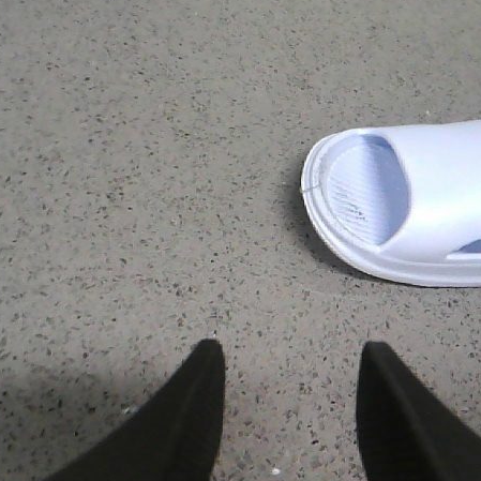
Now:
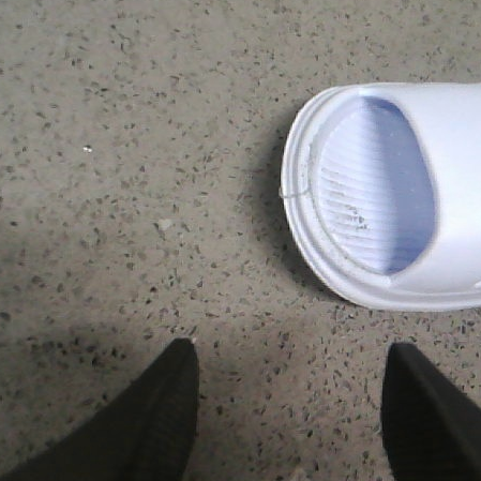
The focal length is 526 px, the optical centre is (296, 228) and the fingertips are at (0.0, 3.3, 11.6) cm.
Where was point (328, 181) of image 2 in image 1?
[335, 186]
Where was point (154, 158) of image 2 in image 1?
[217, 175]
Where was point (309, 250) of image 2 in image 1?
[320, 225]
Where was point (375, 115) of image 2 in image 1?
[372, 149]
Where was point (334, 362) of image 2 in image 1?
[344, 314]
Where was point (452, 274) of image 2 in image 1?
[423, 244]
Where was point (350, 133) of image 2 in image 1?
[353, 159]
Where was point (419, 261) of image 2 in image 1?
[397, 233]
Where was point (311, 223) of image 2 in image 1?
[320, 205]
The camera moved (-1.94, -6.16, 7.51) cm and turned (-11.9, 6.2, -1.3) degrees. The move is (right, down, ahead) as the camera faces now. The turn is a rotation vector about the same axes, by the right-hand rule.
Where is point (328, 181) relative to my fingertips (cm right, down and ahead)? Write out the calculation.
Same point in image 1: (335, 186)
Lens distortion: small
Corrected for the turn = (335, 186) rotated by (11.9, -6.2, 1.3) degrees = (280, 73)
Shift in y = 73 - 181 = -108 px
Pixels from centre = 73 - 228 = -155 px
Depth = (focal length * move down - pixels from centre * move ahead) / shift = (526 * (-6.16) - (-155) * 7.51) / (-108) = (-3240.16 - (-1164.05)) / (-108) = -2076.11 / (-108) = 19.2 cm
Right of the camera = (x - centre x) * depth / focal length = (328 - 296) * 19.2 / 526 = 1.2 cm
Down from the camera = (y - centre y) * depth / focal length = (181 - 228) * 19.2 / 526 = -1.7 cm
Offset = (right, down, depth) - fingertips = (1.2, -1.7, 19.2) - (0.0, 3.3, 11.6) = (1.2, -5.0, 7.6) cm
Would the fingertips close on that exact spot? no
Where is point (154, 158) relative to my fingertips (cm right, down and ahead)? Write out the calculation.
Same point in image 1: (217, 175)
Lens distortion: small
Corrected for the turn = (217, 175) rotated by (11.9, -6.2, 1.3) degrees = (155, 55)
Shift in y = 55 - 158 = -103 px
Pixels from centre = 55 - 228 = -173 px
Depth = (focal length * move down - pixels from centre * move ahead) / shift = (526 * (-6.16) - (-173) * 7.51) / (-103) = (-3240.16 - (-1299.23)) / (-103) = -1940.93 / (-103) = 18.8 cm
Right of the camera = (x - centre x) * depth / focal length = (154 - 296) * 18.8 / 526 = -5.1 cm
Down from the camera = (y - centre y) * depth / focal length = (158 - 228) * 18.8 / 526 = -2.5 cm
Offset = (right, down, depth) - fingertips = (-5.1, -2.5, 18.8) - (0.0, 3.3, 11.6) = (-5.1, -5.8, 7.2) cm
Would the fingertips close on that exact spot? no
